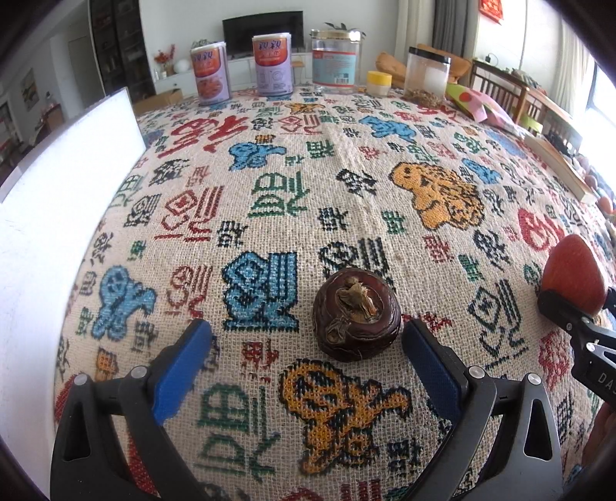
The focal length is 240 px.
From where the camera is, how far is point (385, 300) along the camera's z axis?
0.325 ft

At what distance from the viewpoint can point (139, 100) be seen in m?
1.95

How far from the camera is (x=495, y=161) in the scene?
0.752ft

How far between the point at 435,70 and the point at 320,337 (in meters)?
0.48

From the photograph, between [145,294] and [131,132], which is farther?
[131,132]

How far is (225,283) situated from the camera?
131mm

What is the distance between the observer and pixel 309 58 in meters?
1.88

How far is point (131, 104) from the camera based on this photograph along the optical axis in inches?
7.71

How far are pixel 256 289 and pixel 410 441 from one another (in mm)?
113

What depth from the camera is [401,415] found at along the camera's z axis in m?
0.09

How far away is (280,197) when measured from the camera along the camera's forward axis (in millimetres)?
173

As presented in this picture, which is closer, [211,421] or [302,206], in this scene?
[211,421]

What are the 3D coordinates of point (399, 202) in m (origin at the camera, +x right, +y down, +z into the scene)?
(0.073, -0.041, 0.170)

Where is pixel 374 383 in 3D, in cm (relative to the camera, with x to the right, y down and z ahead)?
(3.2, 6.0, 9.6)

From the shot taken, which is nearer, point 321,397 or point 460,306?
point 321,397

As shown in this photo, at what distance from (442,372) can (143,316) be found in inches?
6.09

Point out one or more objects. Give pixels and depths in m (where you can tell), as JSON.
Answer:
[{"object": "small yellow-lidded jar", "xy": [379, 83], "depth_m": 0.332}, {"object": "clear jar", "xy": [334, 58]}, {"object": "dark brown round fruit", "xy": [356, 314], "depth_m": 0.095}, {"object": "white board", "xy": [58, 200]}, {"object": "plastic canister", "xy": [427, 79], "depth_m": 0.307}]

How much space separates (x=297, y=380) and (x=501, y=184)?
28.8 cm
